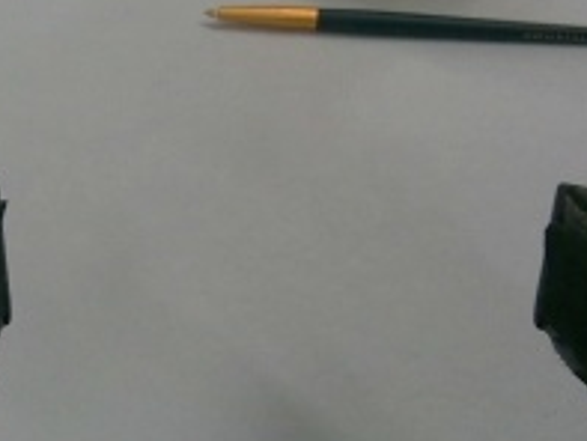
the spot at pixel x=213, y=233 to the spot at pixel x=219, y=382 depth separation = 24 millimetres
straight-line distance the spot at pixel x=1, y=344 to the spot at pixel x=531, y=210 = 150 millimetres
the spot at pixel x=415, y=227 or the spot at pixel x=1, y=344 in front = the spot at pixel x=1, y=344
